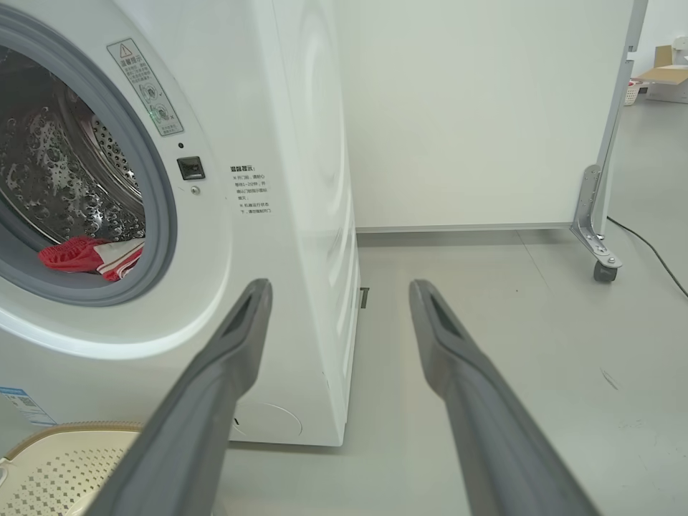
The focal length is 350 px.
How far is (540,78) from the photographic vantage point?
77.0 centimetres

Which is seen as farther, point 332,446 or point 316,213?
point 332,446

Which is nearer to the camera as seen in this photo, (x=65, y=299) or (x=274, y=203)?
(x=274, y=203)

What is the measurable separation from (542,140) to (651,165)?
3.078 ft

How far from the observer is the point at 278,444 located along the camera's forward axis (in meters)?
0.544

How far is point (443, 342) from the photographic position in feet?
0.282

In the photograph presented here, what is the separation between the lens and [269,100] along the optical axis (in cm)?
27.4

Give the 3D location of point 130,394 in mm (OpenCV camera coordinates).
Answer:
(-311, 197, 473)

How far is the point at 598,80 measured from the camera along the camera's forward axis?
0.762 meters

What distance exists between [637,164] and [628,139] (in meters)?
0.363

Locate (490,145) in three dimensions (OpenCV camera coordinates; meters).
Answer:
(0.337, -0.261, 0.852)

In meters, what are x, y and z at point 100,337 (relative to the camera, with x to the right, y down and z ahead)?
(-0.326, 0.105, 0.438)

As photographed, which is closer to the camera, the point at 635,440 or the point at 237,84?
the point at 237,84

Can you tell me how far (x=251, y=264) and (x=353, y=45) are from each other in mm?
632

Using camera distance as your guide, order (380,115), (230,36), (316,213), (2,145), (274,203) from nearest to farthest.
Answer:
(230,36), (274,203), (316,213), (2,145), (380,115)

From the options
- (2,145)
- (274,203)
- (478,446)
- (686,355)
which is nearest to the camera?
(478,446)

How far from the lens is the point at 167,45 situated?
262mm

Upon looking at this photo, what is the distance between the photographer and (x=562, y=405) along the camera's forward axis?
0.571 meters

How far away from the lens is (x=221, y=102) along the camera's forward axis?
274 mm

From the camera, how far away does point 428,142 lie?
0.859 meters

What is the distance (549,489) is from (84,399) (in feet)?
2.116

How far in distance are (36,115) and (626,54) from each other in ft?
3.590

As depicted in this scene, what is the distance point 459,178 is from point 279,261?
68.6 centimetres
